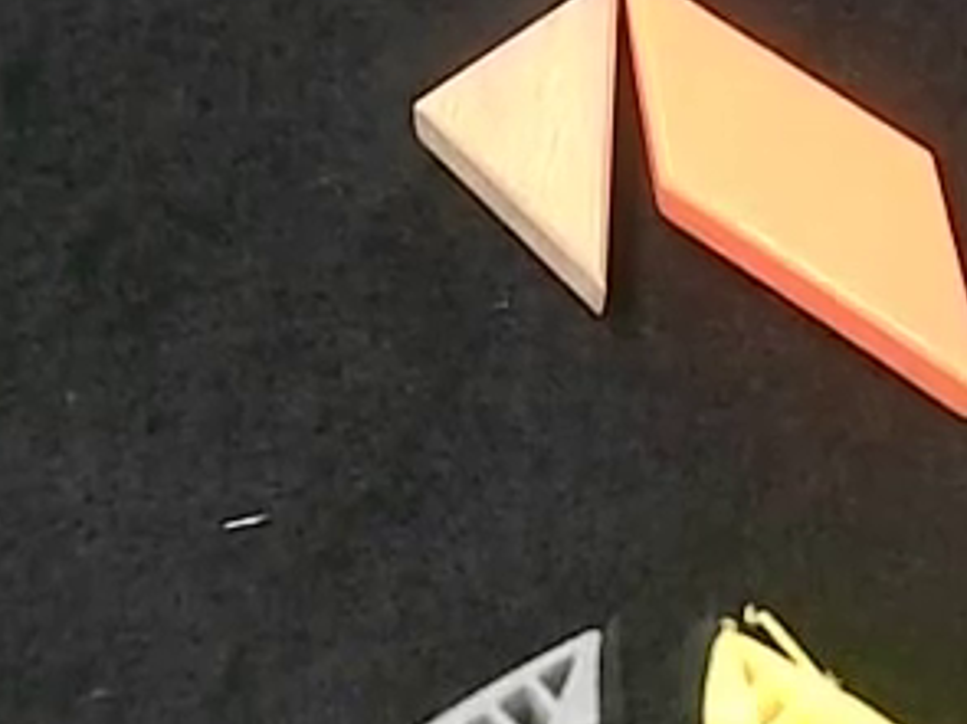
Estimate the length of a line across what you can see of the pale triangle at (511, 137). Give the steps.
Physical span ≈ 2.5 cm
Edge pixels: (416, 133), (609, 142)
Apparent span = √((609 - 416)² + (142 - 133)²) = 193 px
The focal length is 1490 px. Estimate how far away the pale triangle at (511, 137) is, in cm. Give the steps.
Depth = focal length · physical span / apparent span = 1490 · 2.5 / 193 = 19.3 cm
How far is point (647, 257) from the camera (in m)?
0.19
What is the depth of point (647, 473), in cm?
17.8
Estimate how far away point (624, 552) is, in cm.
17.4
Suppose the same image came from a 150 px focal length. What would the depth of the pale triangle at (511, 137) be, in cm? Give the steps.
Depth = focal length · physical span / apparent span = 150 · 2.5 / 193 = 1.9 cm
